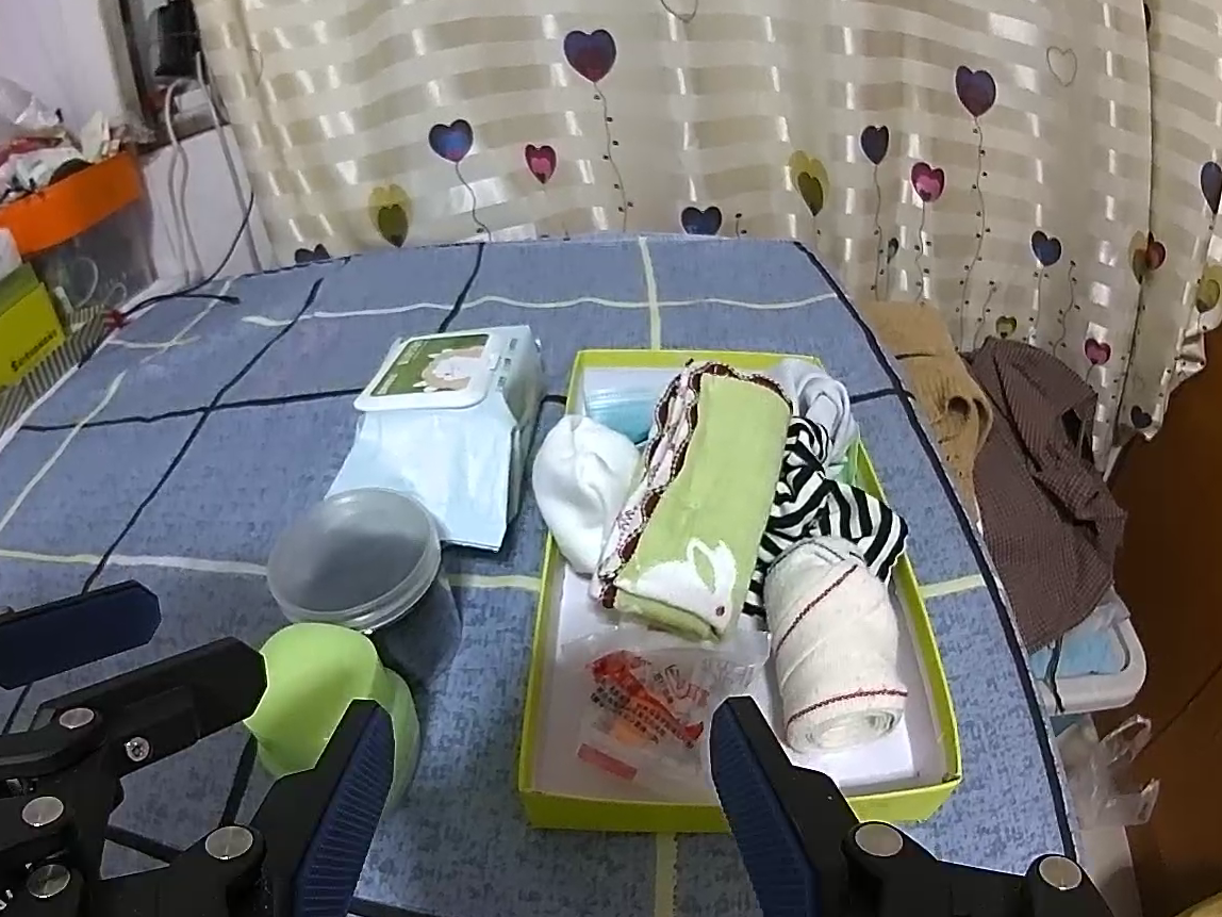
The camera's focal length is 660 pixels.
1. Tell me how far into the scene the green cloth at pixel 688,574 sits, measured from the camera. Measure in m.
Approximately 0.227 meters.
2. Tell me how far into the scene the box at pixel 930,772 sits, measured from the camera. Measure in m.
Approximately 0.200 meters.
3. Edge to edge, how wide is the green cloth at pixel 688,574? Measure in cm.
Approximately 4.0 centimeters.
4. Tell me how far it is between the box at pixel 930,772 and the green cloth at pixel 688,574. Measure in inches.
Approximately 4.7 inches.
